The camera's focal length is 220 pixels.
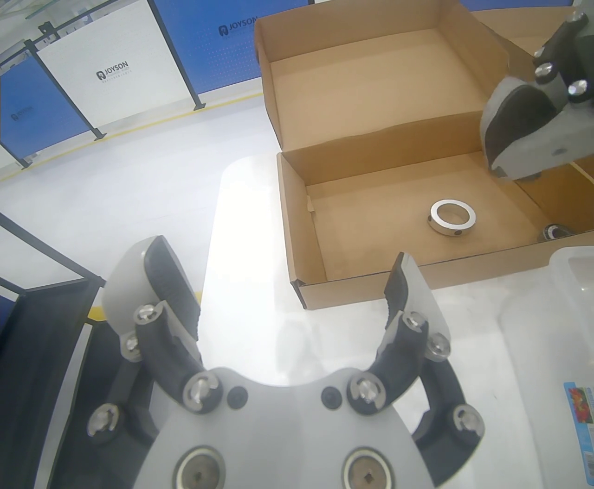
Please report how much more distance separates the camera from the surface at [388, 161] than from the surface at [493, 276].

118 mm

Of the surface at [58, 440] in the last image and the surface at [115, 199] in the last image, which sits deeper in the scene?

the surface at [115, 199] in the last image

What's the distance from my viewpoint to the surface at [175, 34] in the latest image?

2054 mm

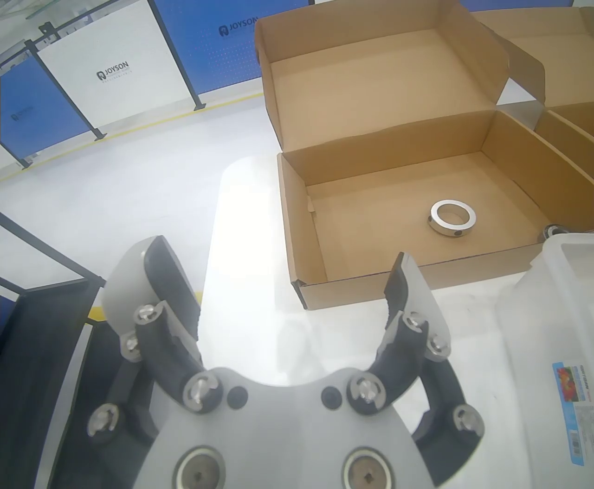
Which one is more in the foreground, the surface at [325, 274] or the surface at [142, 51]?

the surface at [325, 274]

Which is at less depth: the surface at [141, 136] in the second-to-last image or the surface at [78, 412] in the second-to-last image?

the surface at [78, 412] in the second-to-last image

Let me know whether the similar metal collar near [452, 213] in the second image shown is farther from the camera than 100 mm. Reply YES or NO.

YES

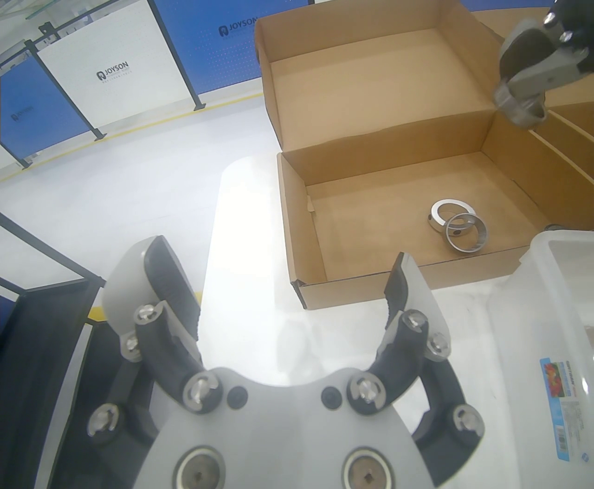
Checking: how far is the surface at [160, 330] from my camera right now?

74 mm

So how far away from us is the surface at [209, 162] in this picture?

1884 mm

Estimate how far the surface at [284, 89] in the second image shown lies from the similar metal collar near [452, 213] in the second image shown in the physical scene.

321 mm

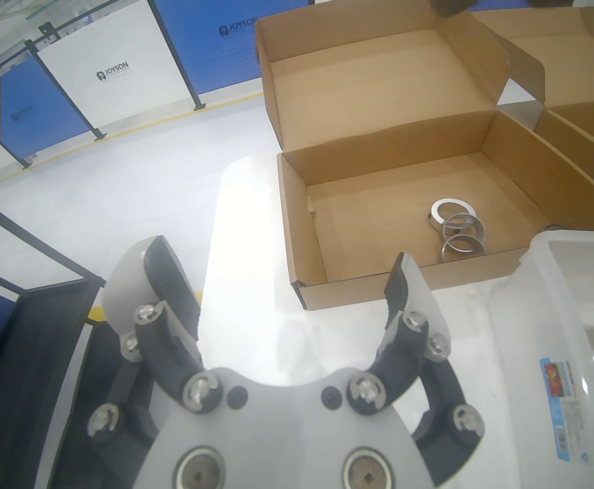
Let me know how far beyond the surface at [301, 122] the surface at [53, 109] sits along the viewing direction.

2186 mm

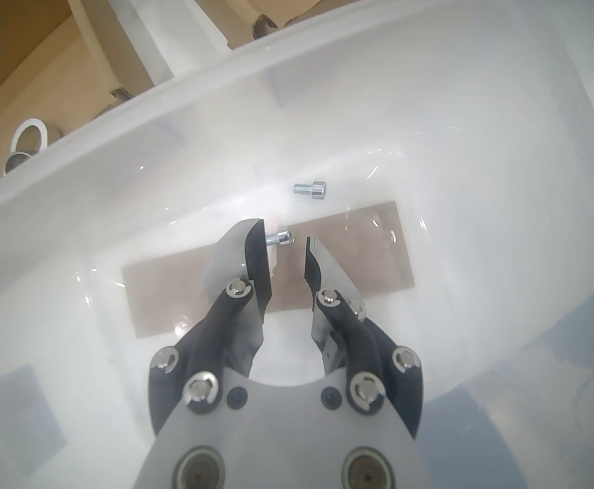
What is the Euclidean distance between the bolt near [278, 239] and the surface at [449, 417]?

175 mm

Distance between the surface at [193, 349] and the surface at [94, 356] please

187 mm

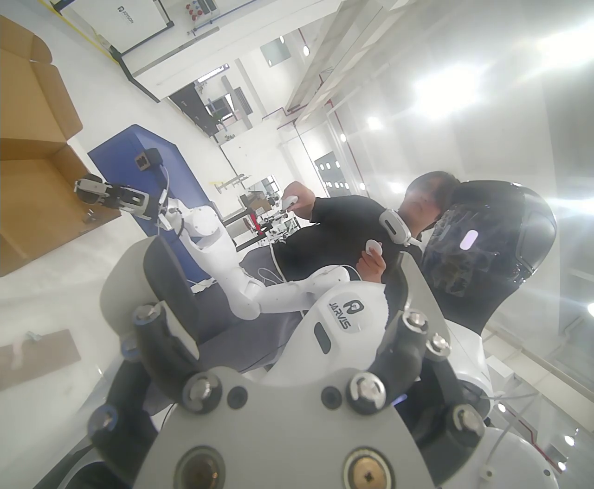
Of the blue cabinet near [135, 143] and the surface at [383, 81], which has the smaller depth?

the blue cabinet near [135, 143]

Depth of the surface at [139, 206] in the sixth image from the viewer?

458 mm

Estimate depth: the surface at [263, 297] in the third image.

272 mm

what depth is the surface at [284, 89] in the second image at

361 mm

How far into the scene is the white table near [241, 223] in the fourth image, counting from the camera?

351 mm

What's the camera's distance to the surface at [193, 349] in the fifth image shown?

71 mm

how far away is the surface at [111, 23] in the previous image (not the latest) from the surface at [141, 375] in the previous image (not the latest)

276 mm

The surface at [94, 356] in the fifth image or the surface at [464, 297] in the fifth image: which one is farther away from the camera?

the surface at [94, 356] in the fifth image

